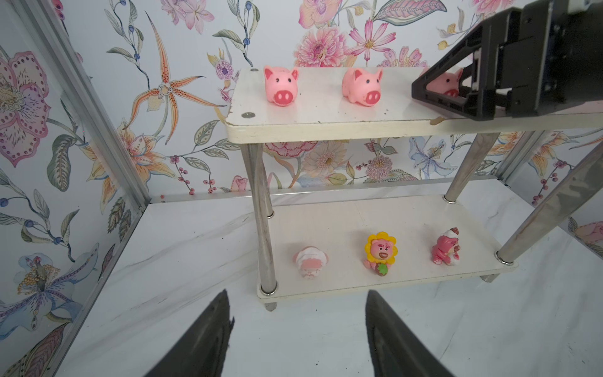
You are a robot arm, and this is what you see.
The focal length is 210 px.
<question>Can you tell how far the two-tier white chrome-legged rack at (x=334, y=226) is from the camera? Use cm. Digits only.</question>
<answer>46.0</answer>
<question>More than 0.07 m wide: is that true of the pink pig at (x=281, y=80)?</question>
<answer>no</answer>
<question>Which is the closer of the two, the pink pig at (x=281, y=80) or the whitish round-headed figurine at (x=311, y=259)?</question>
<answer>pink pig</answer>
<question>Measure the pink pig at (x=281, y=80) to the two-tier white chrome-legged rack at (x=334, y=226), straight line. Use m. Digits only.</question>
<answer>0.334</answer>
